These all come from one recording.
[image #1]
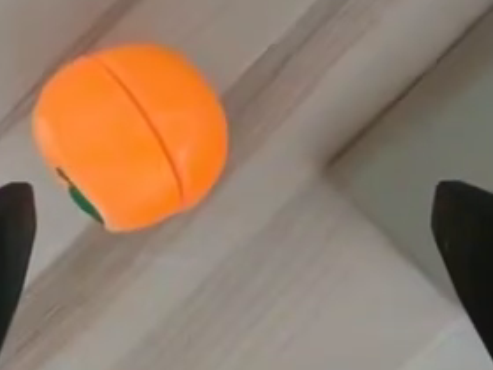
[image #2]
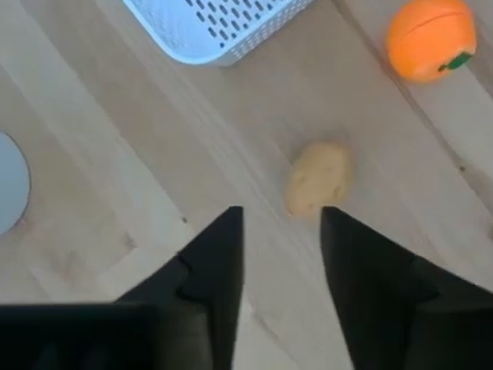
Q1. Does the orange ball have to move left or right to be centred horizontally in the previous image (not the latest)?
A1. right

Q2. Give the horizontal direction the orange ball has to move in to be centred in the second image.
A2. left

